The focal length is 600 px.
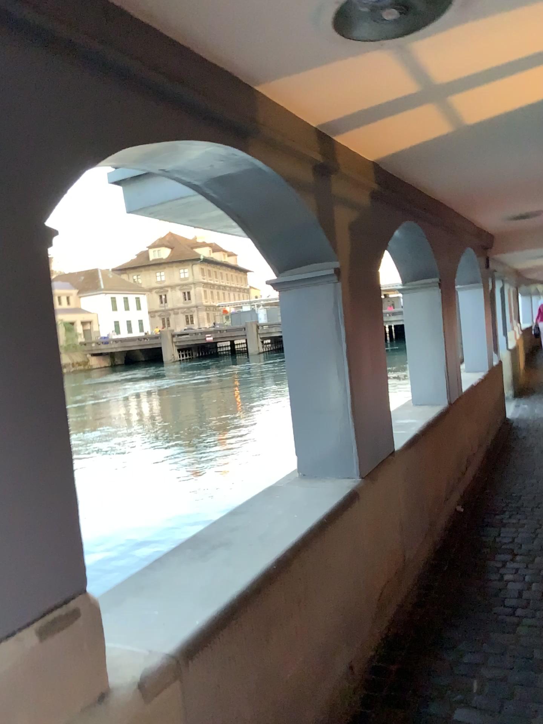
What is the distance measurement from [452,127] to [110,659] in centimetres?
236

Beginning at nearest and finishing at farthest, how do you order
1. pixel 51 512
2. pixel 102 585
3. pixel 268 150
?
pixel 51 512, pixel 102 585, pixel 268 150

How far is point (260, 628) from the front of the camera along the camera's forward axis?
1.72 meters

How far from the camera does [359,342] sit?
9.12 feet

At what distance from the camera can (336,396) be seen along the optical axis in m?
2.72

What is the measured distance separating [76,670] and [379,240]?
247 cm

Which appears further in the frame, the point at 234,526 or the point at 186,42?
the point at 234,526

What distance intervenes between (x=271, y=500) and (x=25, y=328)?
148 centimetres

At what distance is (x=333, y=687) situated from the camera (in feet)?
7.06

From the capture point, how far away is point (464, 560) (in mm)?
3365

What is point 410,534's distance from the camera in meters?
3.23

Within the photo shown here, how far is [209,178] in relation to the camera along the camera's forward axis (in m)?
2.24

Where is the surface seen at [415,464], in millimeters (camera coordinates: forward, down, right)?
(3436, 626, 830)

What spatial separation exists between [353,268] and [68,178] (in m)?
1.75

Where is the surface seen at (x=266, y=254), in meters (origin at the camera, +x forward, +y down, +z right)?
(2.67, -0.44, -0.02)

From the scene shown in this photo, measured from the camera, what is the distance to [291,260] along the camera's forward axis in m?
2.66

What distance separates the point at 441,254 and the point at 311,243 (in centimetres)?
199

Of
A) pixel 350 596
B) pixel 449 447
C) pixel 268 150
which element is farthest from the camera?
pixel 449 447

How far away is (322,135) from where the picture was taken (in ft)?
7.93

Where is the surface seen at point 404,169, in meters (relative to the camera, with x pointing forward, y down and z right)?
(3.22, -0.99, 0.72)

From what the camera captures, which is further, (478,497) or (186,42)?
(478,497)

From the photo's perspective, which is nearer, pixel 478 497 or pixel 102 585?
pixel 102 585

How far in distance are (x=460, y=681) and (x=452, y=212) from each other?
3248 mm
